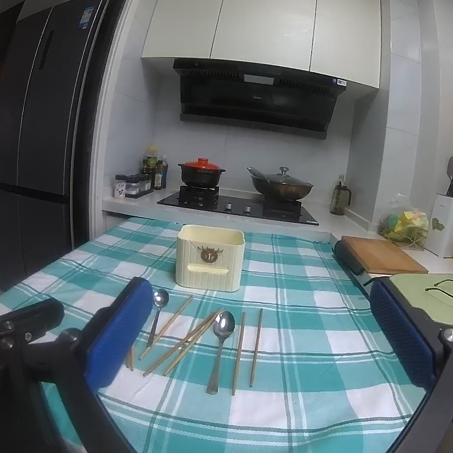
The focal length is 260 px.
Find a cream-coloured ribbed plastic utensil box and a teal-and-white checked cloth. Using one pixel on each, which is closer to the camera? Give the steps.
Cream-coloured ribbed plastic utensil box: pixel (208, 253), depth ≈ 57.5 cm
Teal-and-white checked cloth: pixel (332, 392), depth ≈ 31.2 cm
Compare the depths: 31.2 < 57.5
Answer: teal-and-white checked cloth
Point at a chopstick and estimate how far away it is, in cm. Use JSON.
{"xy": [187, 301], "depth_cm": 52.0}
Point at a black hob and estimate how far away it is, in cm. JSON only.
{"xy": [194, 199], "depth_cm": 127.3}
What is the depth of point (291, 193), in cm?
123.2
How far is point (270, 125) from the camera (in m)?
1.543
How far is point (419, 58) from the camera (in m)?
1.016
